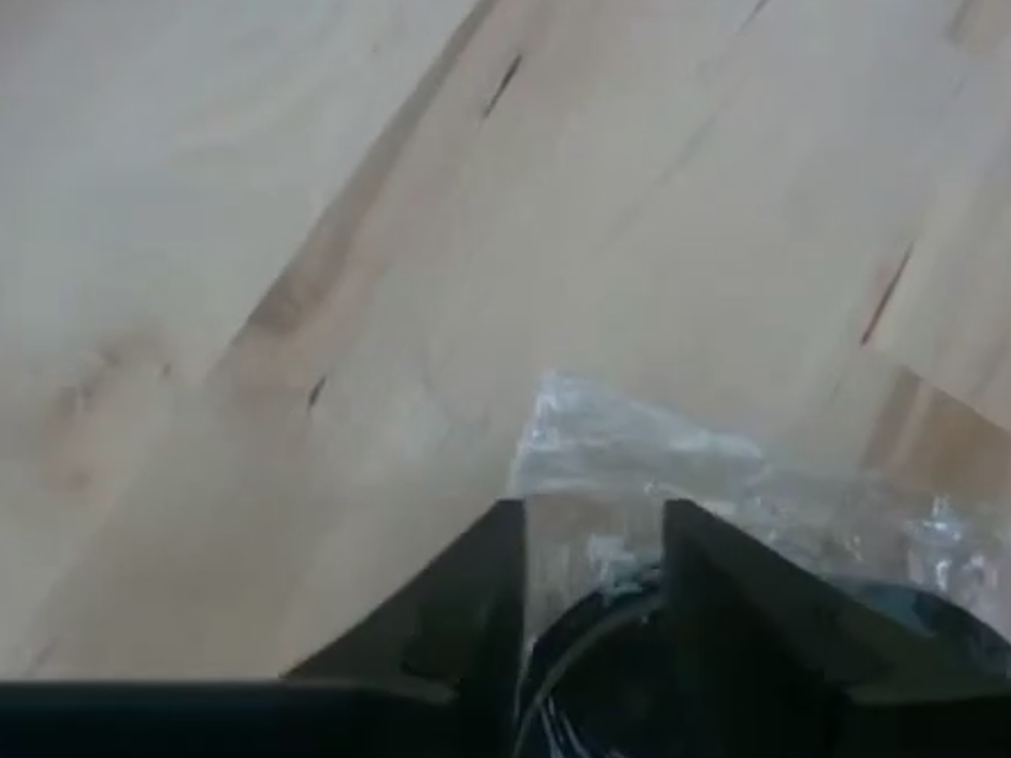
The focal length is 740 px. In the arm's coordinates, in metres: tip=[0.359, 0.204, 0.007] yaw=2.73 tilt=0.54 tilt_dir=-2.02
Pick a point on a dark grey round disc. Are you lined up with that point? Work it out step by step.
Dark grey round disc: at (606, 706)
Going straight down, the gripper lands at: (597, 533)
Offset right in the picture ~ 0.001 m
Offset up in the picture ~ -0.027 m
Picture right, in the arm's axes = (cos(yaw), sin(yaw)) = (cos(2.73), sin(2.73)) = (-0.916, 0.400)
Picture up, in the arm's axes = (-sin(yaw), cos(yaw)) = (-0.400, -0.916)
Move = offset right * picture right + offset up * picture up = 0.001 * (-0.916, 0.400) + (-0.027) * (-0.400, -0.916) = (0.010, 0.025) m
Target = tip + move = (0.359, 0.204) + (0.010, 0.025) = (0.369, 0.229) m
Length of the move = sqrt(0.010**2 + 0.025**2) = 0.027 m
Lined up (within 0.02 m)? 0.027 >= 0.02, so no
